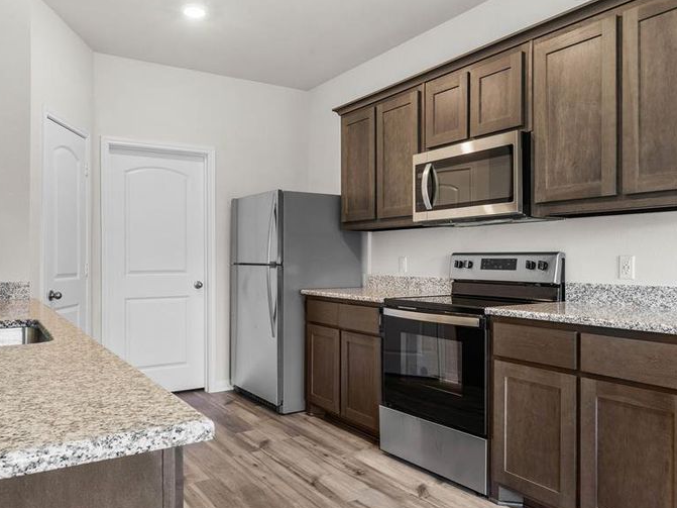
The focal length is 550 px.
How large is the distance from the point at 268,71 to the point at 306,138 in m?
0.76

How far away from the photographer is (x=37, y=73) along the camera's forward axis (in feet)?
10.1

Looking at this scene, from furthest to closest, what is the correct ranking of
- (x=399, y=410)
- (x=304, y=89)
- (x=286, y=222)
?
(x=304, y=89) > (x=286, y=222) > (x=399, y=410)

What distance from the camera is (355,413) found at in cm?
350

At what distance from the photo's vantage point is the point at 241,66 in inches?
171

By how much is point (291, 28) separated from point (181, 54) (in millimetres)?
961

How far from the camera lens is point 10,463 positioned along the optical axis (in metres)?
0.63

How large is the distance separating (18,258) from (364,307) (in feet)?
6.59

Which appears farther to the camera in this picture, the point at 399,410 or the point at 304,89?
the point at 304,89

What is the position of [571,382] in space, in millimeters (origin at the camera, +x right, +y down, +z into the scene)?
(939, 519, 2254)

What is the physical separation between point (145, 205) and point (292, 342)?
5.28ft

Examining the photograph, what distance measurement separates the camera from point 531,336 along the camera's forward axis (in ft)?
7.89

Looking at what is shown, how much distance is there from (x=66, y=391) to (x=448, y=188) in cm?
247

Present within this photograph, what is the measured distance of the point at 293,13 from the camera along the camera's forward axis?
3.43 m

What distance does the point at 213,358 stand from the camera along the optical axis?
4.50 metres

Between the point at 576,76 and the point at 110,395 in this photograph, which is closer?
the point at 110,395

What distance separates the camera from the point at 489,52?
2.93 meters

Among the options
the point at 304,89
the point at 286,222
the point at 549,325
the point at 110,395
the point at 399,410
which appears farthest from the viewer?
the point at 304,89

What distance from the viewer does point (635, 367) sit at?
2053mm

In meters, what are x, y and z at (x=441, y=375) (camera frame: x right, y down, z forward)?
(0.52, 0.62, 2.81)

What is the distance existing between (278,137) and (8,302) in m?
2.75

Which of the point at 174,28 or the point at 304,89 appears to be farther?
the point at 304,89

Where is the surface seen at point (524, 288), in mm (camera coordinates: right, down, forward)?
(992, 185, 2984)
